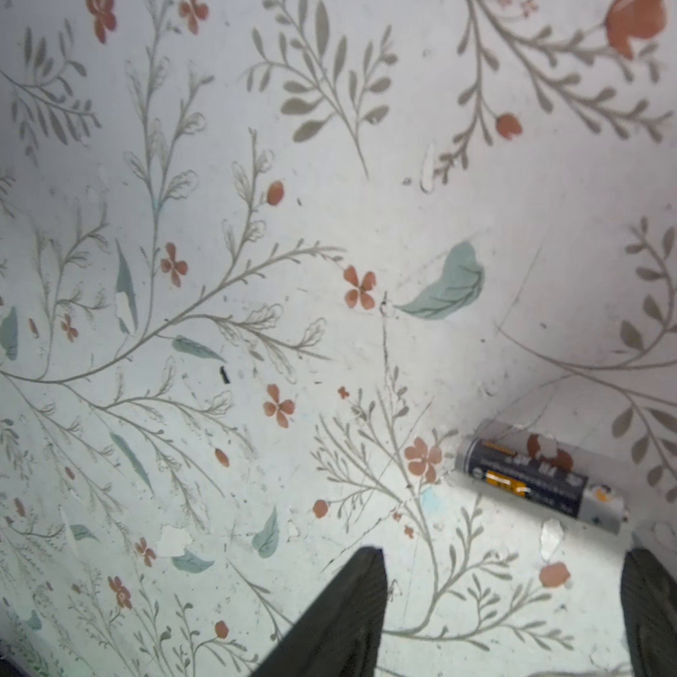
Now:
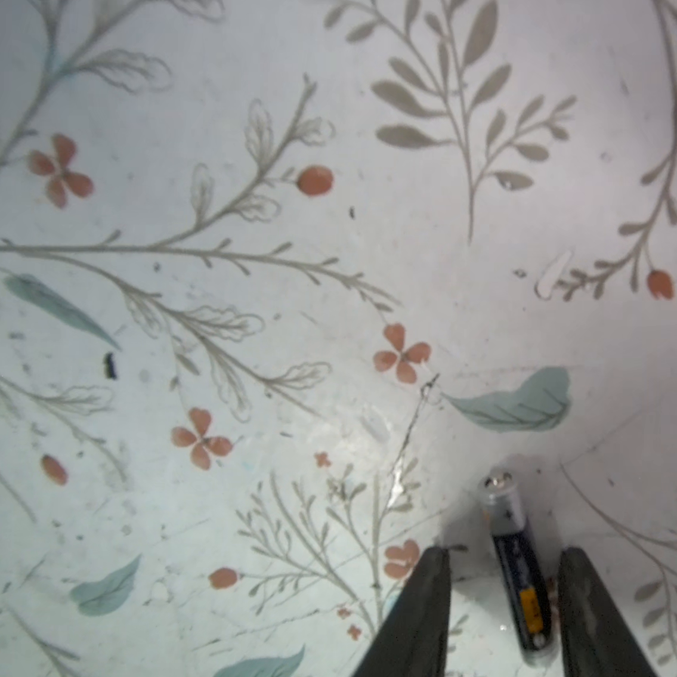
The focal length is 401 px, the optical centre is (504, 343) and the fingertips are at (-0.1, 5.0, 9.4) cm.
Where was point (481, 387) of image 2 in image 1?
[416, 287]
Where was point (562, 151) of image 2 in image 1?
[397, 70]
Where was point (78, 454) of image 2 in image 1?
[228, 442]
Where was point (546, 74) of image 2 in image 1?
[367, 23]
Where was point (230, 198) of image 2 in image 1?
[242, 233]
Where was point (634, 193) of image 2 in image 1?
[457, 65]
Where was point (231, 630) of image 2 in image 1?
[337, 550]
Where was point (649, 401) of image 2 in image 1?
[543, 234]
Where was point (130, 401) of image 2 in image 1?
[240, 395]
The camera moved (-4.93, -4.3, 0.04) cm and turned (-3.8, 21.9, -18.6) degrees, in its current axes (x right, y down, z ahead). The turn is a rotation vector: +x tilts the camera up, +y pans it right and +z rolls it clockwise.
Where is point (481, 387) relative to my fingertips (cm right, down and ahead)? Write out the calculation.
In image 1: (416, 287)
Lens distortion: small
Without the rotation = (416, 287) rotated by (3.8, -21.9, 18.6) degrees = (265, 190)
Parallax in x = 265 - 481 = -216 px
Pixels from centre = 265 - 504 = -239 px
Depth = (focal length * move right - pixels from centre * move ahead) / parallax = (401 * (-4.93) - (-239) * 0.04) / (-216) = (-1976.93 - (-9.56)) / (-216) = -1967.37 / (-216) = 9.1 cm
Right of the camera = (x - centre x) * depth / focal length = (481 - 504) * 9.1 / 401 = -0.5 cm
Down from the camera = (y - centre y) * depth / focal length = (387 - 343) * 9.1 / 401 = 1.0 cm
From the fingertips = (right, down, depth) - fingertips = (-0.5, 1.0, 9.1) - (-0.1, 5.0, 9.4) = (-0.4, -4.0, -0.3) cm
Is that point where the fingertips would close? no
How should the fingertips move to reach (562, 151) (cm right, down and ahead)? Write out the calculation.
In image 1: (397, 70)
Lens distortion: small
Without the rotation = (397, 70) rotated by (3.8, -21.9, 18.6) degrees = (324, -70)
Parallax in x = 324 - 562 = -238 px
Pixels from centre = 324 - 504 = -180 px
Depth = (focal length * move right - pixels from centre * move ahead) / parallax = (401 * (-4.93) - (-180) * 0.04) / (-238) = (-1976.93 - (-7.2)) / (-238) = -1969.73 / (-238) = 8.3 cm
Right of the camera: about 1.2 cm
Down from the camera: about -3.7 cm
From the fingertips = (right, down, depth) - fingertips = (1.2, -3.7, 8.3) - (-0.1, 5.0, 9.4) = (1.3, -8.7, -1.1) cm
Is that point where the fingertips would close? no
